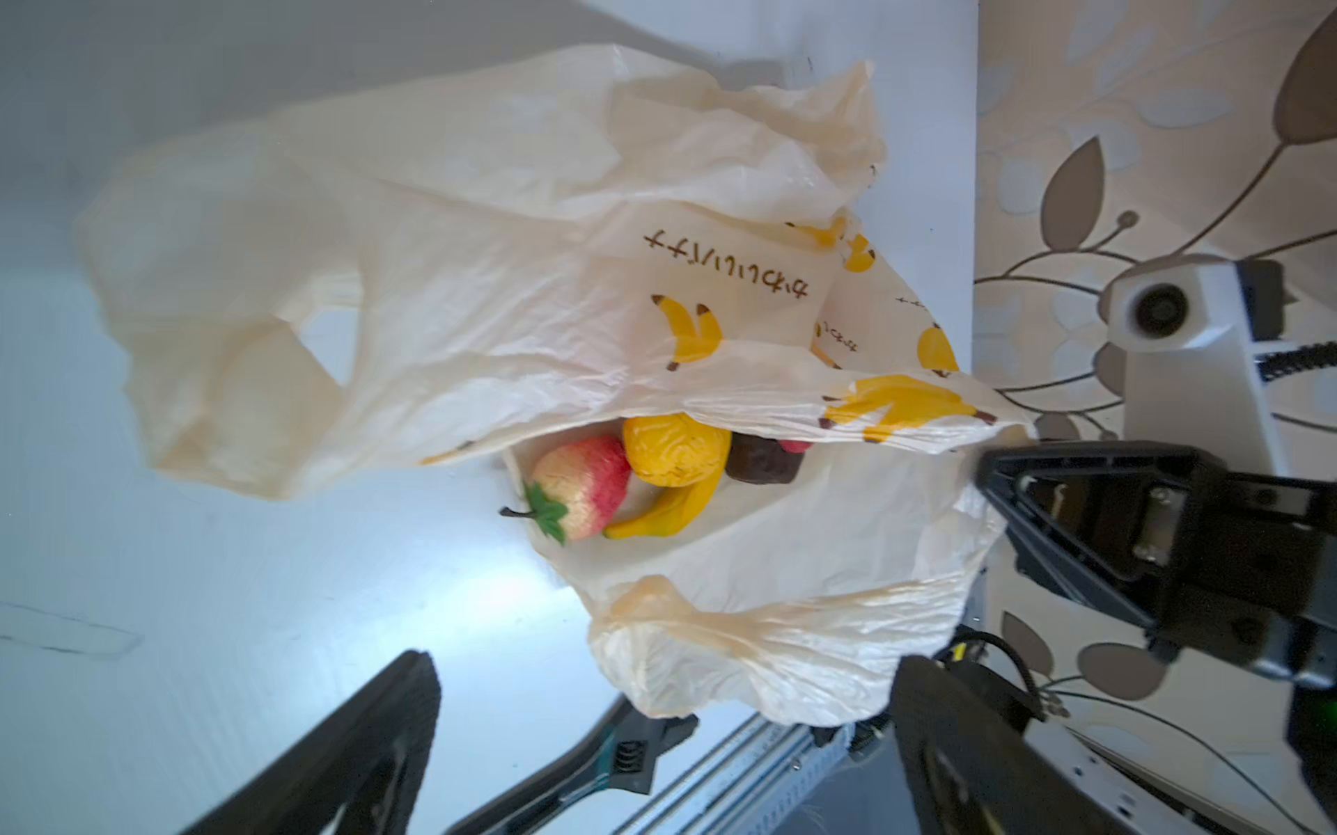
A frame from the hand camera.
### Could you estimate how far the banana is from the camera?
(A) 32 cm (B) 45 cm
A

### Need depth of the round yellow-orange fruit from the camera.
(A) 129 cm (B) 59 cm (C) 13 cm (D) 27 cm
D

### I'm curious how wide the strawberry is.
(A) 5 cm (B) 11 cm
A

